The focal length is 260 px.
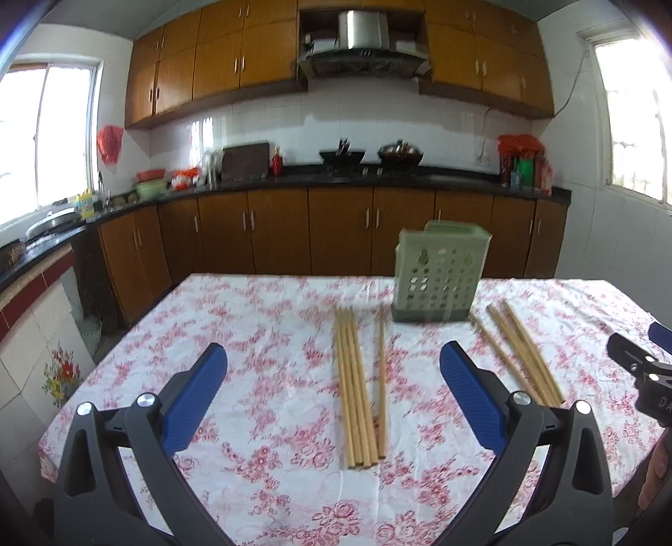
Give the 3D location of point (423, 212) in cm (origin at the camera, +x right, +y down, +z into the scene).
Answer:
(51.6, -36.0, 141.3)

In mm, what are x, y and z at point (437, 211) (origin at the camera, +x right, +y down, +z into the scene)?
(603, -371, 1400)

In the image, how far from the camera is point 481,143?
166.3cm

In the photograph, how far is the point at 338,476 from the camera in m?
0.165

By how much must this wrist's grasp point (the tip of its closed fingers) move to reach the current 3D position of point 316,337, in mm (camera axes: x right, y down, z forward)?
(-24, 51, 211)

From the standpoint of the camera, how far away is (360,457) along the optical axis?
7.00 inches

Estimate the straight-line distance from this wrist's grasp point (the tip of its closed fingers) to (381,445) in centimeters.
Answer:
13.7

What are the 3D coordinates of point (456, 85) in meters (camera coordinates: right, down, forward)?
(0.813, -1.257, 1.231)

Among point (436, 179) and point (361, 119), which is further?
point (361, 119)

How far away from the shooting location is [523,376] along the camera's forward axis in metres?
0.241

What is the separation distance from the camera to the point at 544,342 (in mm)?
289

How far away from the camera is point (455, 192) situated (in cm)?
134.6

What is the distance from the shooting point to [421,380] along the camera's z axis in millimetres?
264

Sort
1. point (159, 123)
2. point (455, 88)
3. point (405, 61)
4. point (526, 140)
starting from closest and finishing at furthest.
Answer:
point (405, 61)
point (455, 88)
point (526, 140)
point (159, 123)

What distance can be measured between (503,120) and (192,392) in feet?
8.165

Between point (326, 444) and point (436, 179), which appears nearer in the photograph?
point (326, 444)

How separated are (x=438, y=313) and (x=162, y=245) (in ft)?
6.172

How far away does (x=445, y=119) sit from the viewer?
1629 millimetres

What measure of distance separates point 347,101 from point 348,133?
26.7 centimetres

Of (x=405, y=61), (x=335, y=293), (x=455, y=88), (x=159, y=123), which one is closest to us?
(x=335, y=293)

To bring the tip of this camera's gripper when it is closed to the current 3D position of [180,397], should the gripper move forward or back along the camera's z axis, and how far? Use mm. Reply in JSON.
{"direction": "back", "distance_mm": 63}

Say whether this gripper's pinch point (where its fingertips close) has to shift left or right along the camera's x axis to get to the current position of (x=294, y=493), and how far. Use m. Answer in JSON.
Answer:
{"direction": "left", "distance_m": 0.032}

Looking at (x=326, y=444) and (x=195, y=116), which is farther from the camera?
(x=195, y=116)

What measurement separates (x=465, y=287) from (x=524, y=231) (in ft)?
5.075

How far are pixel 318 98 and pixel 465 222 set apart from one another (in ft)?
4.602

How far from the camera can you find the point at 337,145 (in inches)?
70.27

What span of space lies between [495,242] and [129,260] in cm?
233.8
